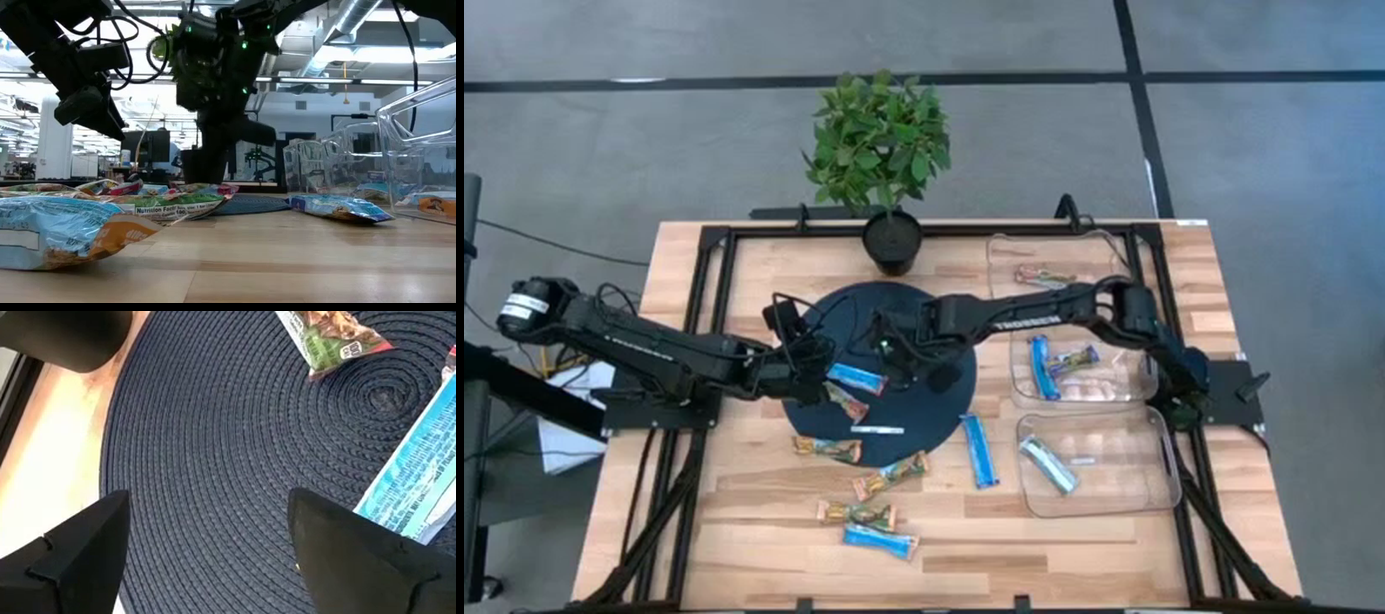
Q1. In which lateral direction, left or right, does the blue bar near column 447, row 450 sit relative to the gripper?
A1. right

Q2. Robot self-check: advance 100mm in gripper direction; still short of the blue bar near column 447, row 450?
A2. No.

